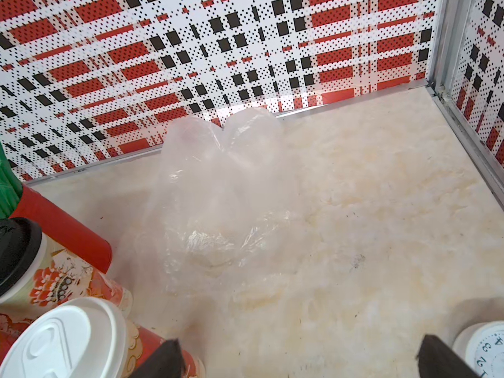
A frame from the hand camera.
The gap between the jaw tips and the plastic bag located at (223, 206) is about 40.4 cm.
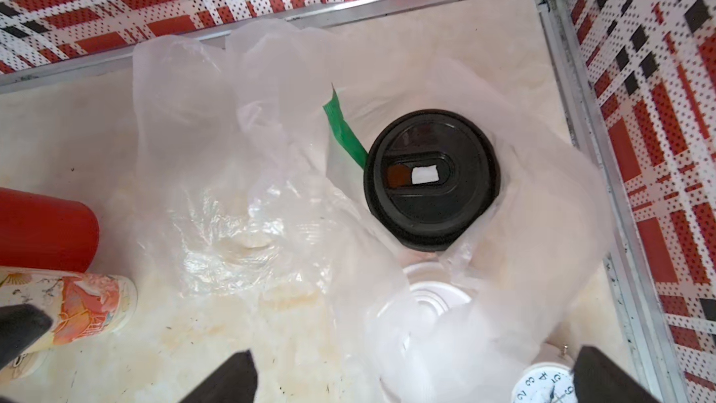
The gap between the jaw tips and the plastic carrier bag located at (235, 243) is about 36.9 cm.
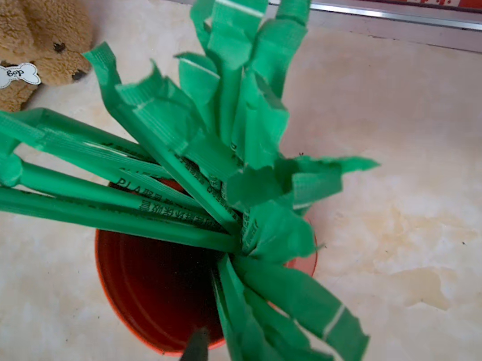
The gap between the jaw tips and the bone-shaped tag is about 42.6 cm.
